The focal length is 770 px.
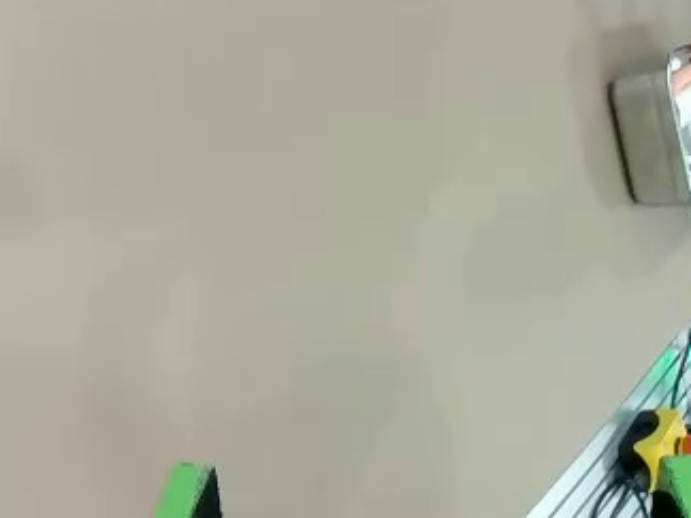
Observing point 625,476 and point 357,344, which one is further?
point 625,476

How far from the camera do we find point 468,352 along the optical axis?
427 mm

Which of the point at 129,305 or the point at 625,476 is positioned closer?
the point at 129,305

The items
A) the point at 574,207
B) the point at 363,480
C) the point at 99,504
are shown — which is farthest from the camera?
the point at 574,207

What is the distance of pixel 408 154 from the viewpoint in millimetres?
400

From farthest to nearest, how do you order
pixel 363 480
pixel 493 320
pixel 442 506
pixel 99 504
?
pixel 493 320
pixel 442 506
pixel 363 480
pixel 99 504

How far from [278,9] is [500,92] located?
174mm

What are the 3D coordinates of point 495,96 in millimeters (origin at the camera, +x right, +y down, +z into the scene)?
(90, -99, 459)

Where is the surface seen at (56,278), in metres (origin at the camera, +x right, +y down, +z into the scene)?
(-0.104, 0.007, 0.265)

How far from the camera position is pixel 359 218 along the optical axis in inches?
14.68

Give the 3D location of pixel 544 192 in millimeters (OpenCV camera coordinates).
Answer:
(130, -44, 494)

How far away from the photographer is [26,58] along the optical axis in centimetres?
25.8

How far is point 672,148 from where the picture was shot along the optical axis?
534mm

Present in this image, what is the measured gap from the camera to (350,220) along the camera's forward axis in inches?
14.49

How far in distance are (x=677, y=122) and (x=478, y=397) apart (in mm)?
261

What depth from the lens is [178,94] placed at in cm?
30.4

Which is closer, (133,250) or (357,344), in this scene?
(133,250)

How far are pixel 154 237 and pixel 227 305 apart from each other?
4.4cm

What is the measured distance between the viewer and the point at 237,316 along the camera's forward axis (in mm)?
320

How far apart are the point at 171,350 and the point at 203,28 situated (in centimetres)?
13.3

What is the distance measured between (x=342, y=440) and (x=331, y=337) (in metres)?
0.049

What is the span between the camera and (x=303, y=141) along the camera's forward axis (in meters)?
0.351

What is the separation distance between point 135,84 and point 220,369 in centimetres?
11.9
